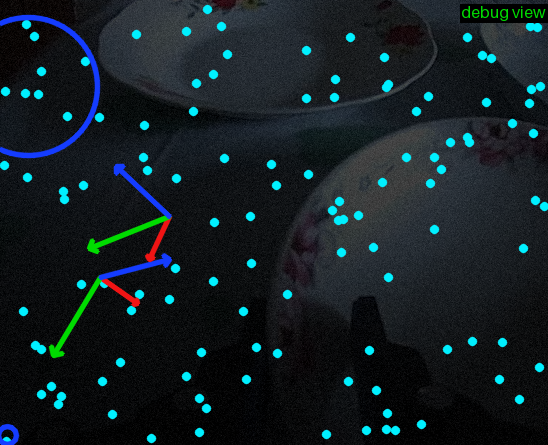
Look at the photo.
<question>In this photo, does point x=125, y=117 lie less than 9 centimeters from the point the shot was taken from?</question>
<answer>No.</answer>
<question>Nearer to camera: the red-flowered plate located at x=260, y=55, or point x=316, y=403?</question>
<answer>Point x=316, y=403.</answer>
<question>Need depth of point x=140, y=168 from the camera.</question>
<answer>Approximately 19 centimeters.</answer>
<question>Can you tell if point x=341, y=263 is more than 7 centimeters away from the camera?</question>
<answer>Yes.</answer>
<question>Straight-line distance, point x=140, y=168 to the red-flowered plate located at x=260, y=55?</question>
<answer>Approximately 10 centimeters.</answer>
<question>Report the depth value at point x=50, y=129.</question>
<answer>Approximately 21 centimeters.</answer>
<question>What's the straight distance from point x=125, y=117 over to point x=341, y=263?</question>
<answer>Approximately 14 centimeters.</answer>
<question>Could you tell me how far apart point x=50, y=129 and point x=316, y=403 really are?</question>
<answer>Approximately 18 centimeters.</answer>
